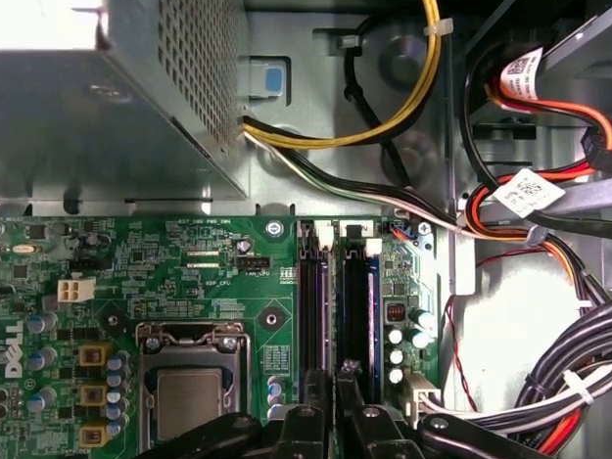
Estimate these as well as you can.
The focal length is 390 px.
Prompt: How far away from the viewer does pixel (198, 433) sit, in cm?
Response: 9.0 centimeters.

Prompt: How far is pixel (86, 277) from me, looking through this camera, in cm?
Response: 18.2 centimeters.

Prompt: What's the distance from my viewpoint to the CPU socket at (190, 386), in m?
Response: 0.177 meters.

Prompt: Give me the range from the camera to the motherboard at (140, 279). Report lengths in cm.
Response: 18.4 centimeters.

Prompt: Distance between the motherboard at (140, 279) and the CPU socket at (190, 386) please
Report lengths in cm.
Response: 5.5 centimeters.

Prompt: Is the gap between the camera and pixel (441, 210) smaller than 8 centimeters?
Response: No.

